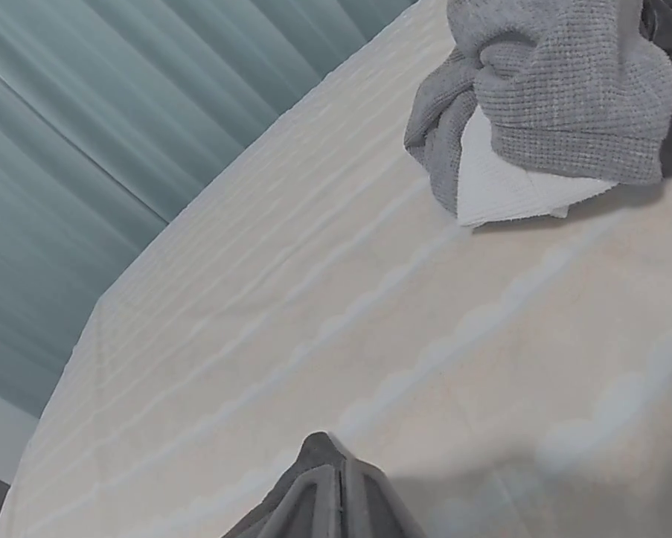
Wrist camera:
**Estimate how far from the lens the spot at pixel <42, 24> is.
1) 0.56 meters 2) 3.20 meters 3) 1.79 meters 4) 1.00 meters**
4

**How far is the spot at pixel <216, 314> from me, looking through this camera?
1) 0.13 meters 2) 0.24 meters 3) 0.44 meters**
3

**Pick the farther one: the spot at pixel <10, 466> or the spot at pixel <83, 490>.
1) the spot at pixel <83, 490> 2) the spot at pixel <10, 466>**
2

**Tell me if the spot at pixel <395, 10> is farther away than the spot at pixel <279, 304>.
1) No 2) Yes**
2

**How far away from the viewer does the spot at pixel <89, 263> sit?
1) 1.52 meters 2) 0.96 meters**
1

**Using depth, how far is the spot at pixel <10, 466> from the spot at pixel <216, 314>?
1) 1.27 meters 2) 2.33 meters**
2

